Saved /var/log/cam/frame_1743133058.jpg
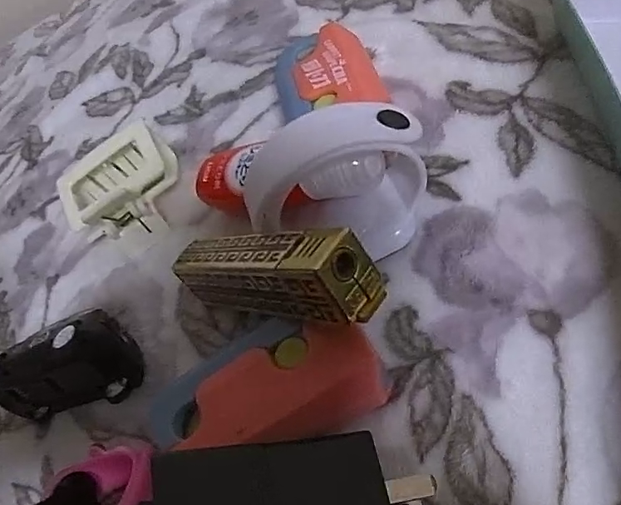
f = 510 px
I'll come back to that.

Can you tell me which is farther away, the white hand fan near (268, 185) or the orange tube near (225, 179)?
Of the white hand fan near (268, 185) and the orange tube near (225, 179), the camera is farther from the orange tube.
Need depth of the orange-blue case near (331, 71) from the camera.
The camera sees the orange-blue case near (331, 71) at a depth of 19.1 centimeters.
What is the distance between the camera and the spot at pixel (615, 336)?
Along the camera's viewing axis, the spot at pixel (615, 336) is 12.6 centimeters out.
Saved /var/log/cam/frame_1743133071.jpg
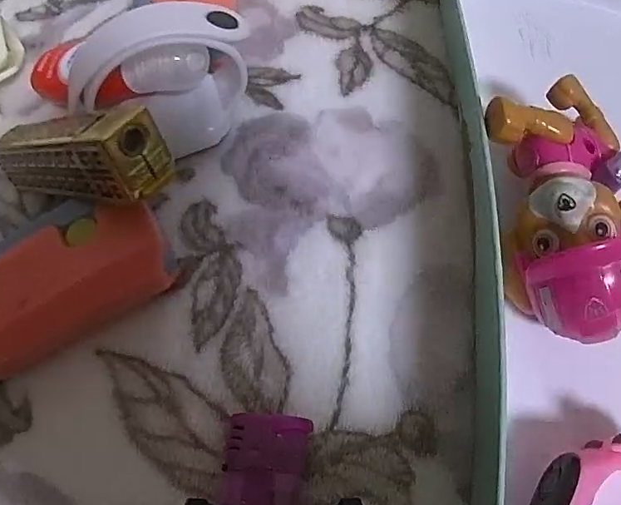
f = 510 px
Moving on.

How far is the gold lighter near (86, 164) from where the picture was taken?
The camera's distance to the gold lighter near (86, 164) comes out to 11.7 centimeters.
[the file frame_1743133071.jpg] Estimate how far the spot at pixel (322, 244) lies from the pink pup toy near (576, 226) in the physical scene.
Taking depth into account, the pink pup toy near (576, 226) and the spot at pixel (322, 244) are 6.9 centimeters apart.
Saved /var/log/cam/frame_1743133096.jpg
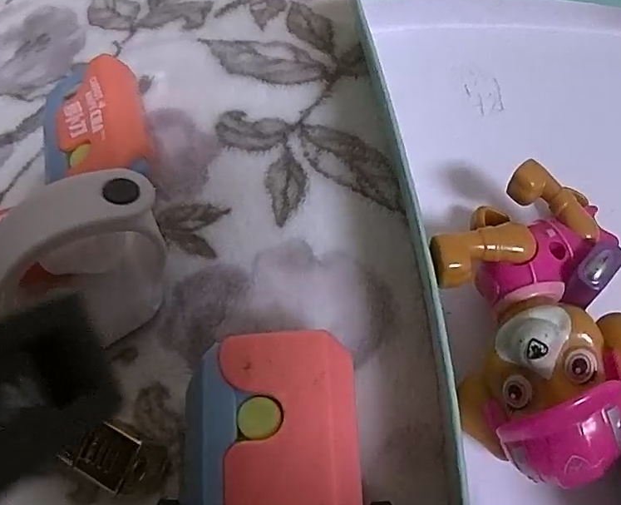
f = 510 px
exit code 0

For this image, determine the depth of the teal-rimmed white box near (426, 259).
The z-distance from the camera to the teal-rimmed white box near (426, 259) is 11.0 centimeters.
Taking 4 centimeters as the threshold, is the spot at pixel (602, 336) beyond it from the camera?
Yes
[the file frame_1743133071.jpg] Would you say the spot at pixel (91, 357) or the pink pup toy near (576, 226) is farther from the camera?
Of the two, the spot at pixel (91, 357) and the pink pup toy near (576, 226), the farther is the spot at pixel (91, 357).
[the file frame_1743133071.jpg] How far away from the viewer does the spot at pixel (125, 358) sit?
Looking through the camera, the spot at pixel (125, 358) is about 13.2 centimeters away.
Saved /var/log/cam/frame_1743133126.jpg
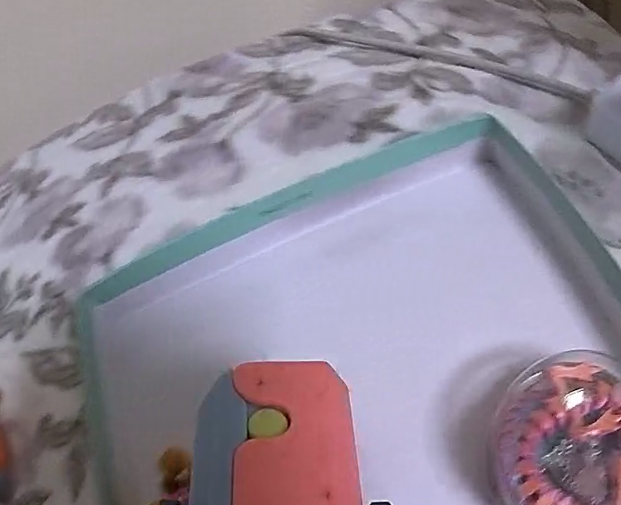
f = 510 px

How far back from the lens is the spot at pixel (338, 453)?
The spot at pixel (338, 453) lies at roughly 11.2 centimeters from the camera.
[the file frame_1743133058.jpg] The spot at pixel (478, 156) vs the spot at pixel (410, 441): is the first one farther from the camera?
Yes
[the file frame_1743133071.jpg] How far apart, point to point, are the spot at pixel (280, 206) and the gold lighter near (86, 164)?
The spot at pixel (280, 206) and the gold lighter near (86, 164) sit about 5.8 centimeters from each other.
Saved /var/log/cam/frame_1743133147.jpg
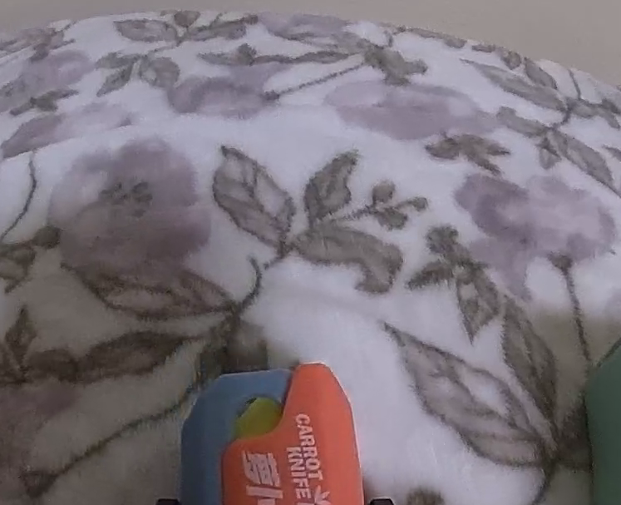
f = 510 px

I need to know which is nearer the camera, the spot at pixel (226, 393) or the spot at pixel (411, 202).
Out of the spot at pixel (226, 393) and the spot at pixel (411, 202), closest to the camera is the spot at pixel (226, 393).
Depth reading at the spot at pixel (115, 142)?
The z-distance from the camera to the spot at pixel (115, 142) is 20.6 centimeters.
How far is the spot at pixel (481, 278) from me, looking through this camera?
The z-distance from the camera to the spot at pixel (481, 278) is 16.2 centimeters.
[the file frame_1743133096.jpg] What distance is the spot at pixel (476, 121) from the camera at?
From the lens, the spot at pixel (476, 121) is about 16.4 centimeters away.
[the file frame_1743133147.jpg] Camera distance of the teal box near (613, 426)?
The distance between the lens and the teal box near (613, 426) is 11.3 centimeters.
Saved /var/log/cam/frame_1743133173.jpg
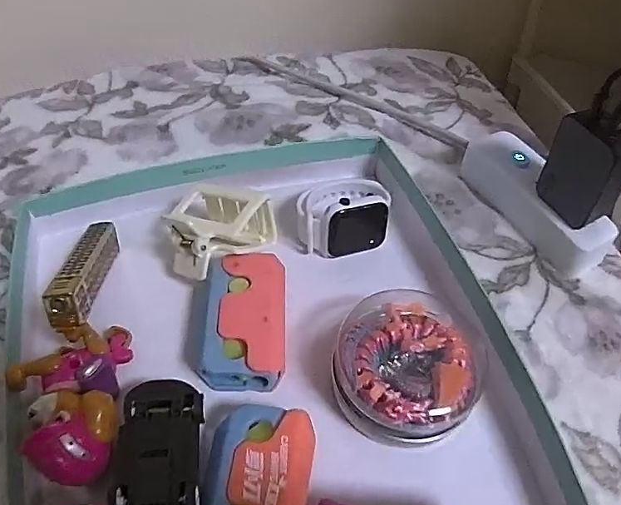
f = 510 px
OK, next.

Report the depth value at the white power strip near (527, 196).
Seen from the camera, the white power strip near (527, 196) lies at a depth of 31.0 centimeters.
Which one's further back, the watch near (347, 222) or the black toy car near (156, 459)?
Depth comparison of the watch near (347, 222) and the black toy car near (156, 459): the farther is the watch.
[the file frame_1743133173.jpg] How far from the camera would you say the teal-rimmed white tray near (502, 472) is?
The estimated depth of the teal-rimmed white tray near (502, 472) from the camera is 20.6 centimeters.
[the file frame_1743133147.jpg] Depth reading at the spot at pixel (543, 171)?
Looking through the camera, the spot at pixel (543, 171) is about 20.3 centimeters away.
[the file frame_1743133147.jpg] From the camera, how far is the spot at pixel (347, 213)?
From where the picture was taken, the spot at pixel (347, 213) is about 17.8 centimeters away.
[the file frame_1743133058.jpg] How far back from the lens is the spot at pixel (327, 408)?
The spot at pixel (327, 408) appears at a camera distance of 12.8 centimeters.
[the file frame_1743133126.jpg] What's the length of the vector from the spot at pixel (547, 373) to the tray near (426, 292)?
A straight line from the spot at pixel (547, 373) to the tray near (426, 292) would be 6.9 centimeters long.
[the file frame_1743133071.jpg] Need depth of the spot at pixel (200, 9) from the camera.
The spot at pixel (200, 9) appears at a camera distance of 13.6 centimeters.
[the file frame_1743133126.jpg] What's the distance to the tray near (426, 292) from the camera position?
The range from the camera to the tray near (426, 292) is 22.3 centimeters.
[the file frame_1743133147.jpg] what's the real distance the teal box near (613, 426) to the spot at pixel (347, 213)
As the crow flies, the teal box near (613, 426) to the spot at pixel (347, 213) is 10.9 centimeters.
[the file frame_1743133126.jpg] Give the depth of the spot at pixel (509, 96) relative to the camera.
The camera is separated from the spot at pixel (509, 96) by 29.0 centimeters.
